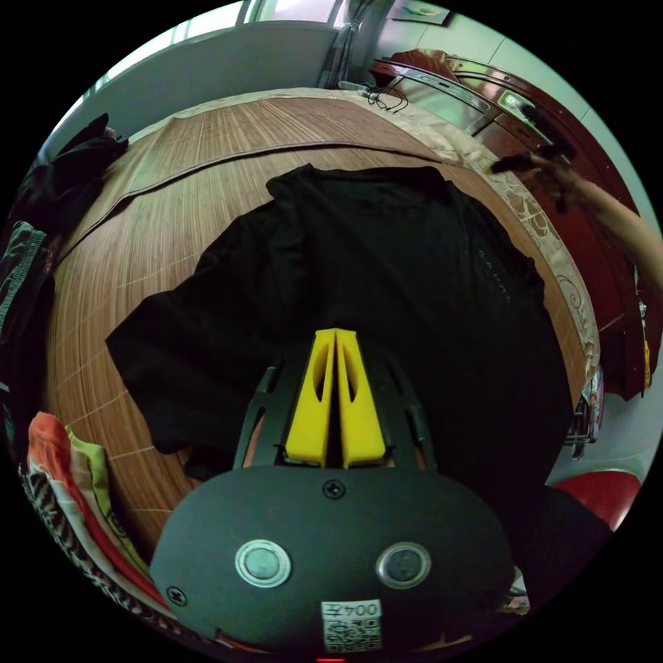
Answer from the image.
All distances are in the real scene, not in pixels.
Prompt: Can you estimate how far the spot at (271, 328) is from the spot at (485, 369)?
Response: 25.5 cm

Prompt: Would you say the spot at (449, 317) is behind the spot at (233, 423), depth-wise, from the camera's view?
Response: yes

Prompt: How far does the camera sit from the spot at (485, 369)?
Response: 20.2 cm

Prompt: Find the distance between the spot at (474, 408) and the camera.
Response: 18.6 cm

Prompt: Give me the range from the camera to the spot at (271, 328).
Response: 16.5 cm

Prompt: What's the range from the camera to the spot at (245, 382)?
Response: 14.3 cm

